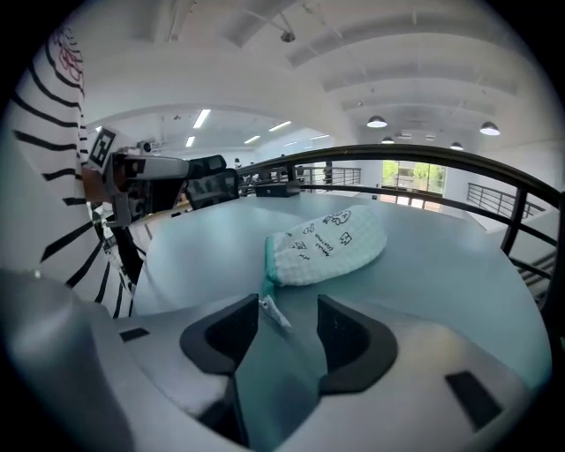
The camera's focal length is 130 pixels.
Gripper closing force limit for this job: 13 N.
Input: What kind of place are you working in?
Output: You are in a bright indoor space with a high white ceiling and black railings.
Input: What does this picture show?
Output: A wide-angle view past a gripper's dark fingertips shows a white quilted fabric item with teal trim and dark printed designs on a round table, inside a bright, white-ceilinged room.
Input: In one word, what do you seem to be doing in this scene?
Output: Grasping
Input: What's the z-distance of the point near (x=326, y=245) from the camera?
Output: 0.20 m
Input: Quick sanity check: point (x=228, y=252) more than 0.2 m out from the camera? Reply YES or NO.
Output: YES
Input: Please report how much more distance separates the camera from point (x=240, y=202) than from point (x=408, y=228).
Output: 0.47 m
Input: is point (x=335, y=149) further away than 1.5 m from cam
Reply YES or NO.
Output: NO
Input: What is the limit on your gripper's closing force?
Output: Your gripper's closing force is limited to 13 N.
